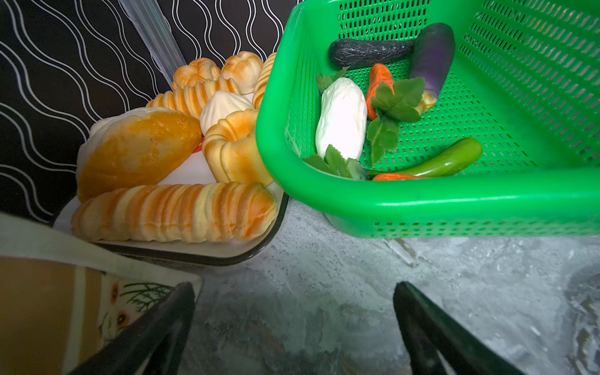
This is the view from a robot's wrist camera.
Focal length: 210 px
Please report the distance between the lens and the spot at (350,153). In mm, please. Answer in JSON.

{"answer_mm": 181}

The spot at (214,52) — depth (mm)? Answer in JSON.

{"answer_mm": 407}

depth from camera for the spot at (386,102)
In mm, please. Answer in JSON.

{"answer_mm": 200}

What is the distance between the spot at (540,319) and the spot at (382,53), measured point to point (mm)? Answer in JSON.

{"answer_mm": 320}

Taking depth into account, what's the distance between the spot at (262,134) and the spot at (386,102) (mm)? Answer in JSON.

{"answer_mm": 140}

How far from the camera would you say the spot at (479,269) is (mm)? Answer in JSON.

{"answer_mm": 143}

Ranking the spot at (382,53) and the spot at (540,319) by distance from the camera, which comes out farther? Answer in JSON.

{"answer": "spot at (382,53)"}

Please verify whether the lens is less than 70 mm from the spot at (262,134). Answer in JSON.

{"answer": false}

